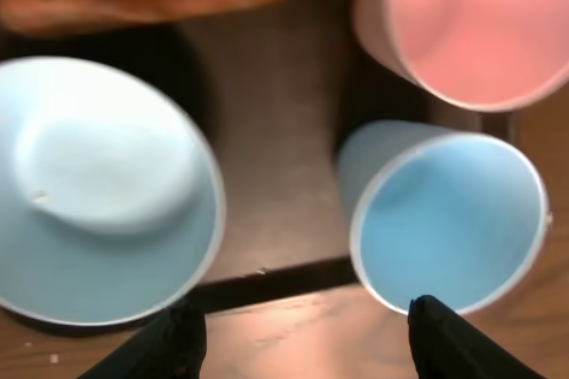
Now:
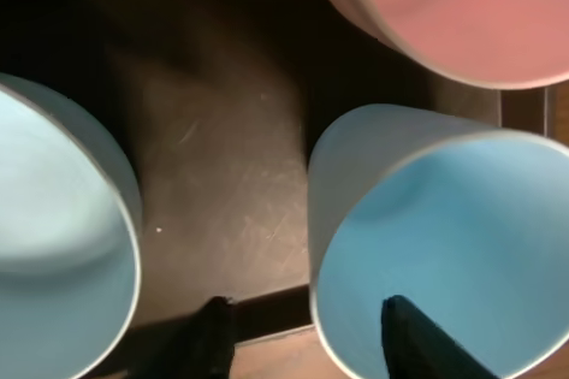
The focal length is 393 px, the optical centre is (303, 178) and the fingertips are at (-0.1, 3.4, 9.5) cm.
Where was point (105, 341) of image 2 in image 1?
[174, 290]
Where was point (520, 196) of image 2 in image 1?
[487, 186]
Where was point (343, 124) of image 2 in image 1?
[362, 133]
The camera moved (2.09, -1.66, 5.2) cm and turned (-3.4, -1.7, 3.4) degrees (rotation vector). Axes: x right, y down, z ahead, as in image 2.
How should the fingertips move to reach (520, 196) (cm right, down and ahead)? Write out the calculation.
In image 1: (487, 186)
Lens distortion: small
Corrected for the turn = (487, 186) rotated by (3.4, 1.7, -3.4) degrees = (501, 151)
Disparity in y = 151 − 196 = -45 px
Pixels from centre = 151 − 178 = -27 px
Depth = (focal length × move down − pixels from centre × move ahead) ÷ disparity = (393 × (-1.66) − (-27) × 5.2) ÷ (-45) = (-652.38 − (-140.4)) ÷ (-45) = -511.98 ÷ (-45) = 11.4 cm
Right of the camera = (x − centre x) × depth ÷ focal length = (520 − 303) × 11.4 ÷ 393 = 6.3 cm
Down from the camera = (y − centre y) × depth ÷ focal length = (196 − 178) × 11.4 ÷ 393 = 0.5 cm
From the fingertips = (right, down, depth) − fingertips = (6.3, 0.5, 11.4) − (-0.1, 3.4, 9.5) = (6.4, -2.9, 1.9) cm
If I closed now, would that point be between the fingertips? no
